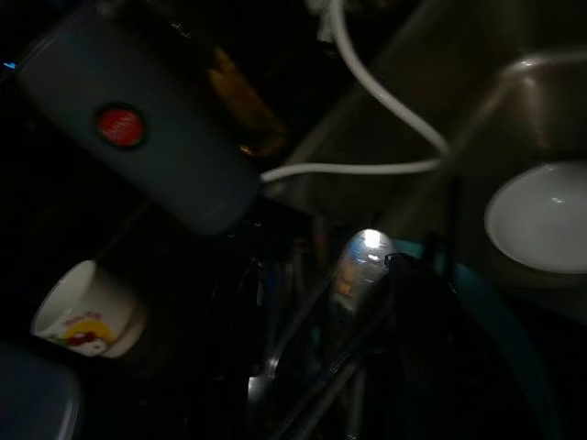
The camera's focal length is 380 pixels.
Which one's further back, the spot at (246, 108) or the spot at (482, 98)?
The spot at (482, 98)
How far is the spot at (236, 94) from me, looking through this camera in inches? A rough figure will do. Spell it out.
Eighteen inches
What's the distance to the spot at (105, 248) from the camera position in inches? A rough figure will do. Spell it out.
Nineteen inches
